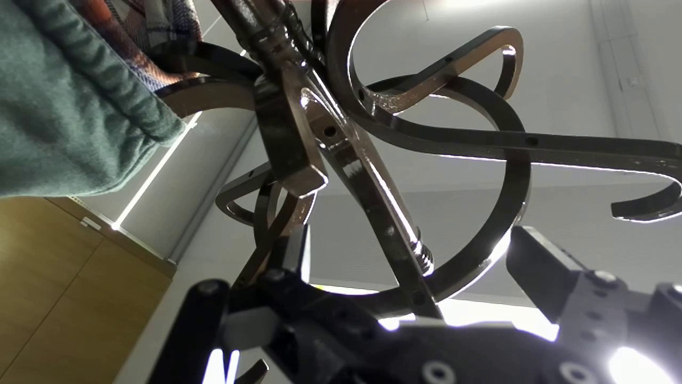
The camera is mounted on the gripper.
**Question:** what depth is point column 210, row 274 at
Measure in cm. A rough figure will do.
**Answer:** 224 cm.

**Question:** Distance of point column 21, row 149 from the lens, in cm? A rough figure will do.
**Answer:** 16 cm.

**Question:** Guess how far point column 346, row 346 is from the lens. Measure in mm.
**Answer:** 84 mm.

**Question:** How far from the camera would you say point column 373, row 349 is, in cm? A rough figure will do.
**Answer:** 8 cm.

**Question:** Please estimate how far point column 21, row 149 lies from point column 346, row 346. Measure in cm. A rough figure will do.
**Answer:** 17 cm.

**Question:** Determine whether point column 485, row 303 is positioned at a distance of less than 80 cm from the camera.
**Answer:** No.

